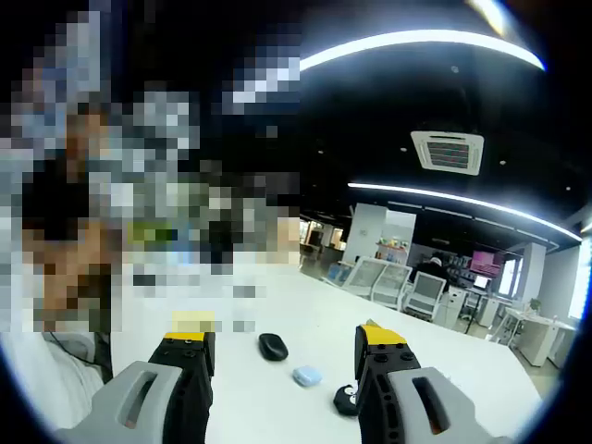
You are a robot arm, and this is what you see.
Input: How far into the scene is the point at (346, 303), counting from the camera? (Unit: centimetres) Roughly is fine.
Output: 91 centimetres
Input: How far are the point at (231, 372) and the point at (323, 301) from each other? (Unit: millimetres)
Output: 662 millimetres
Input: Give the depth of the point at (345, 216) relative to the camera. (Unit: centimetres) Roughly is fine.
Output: 574 centimetres
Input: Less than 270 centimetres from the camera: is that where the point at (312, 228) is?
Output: no
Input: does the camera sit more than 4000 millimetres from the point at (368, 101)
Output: no
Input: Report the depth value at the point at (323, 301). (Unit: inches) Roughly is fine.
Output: 35 inches
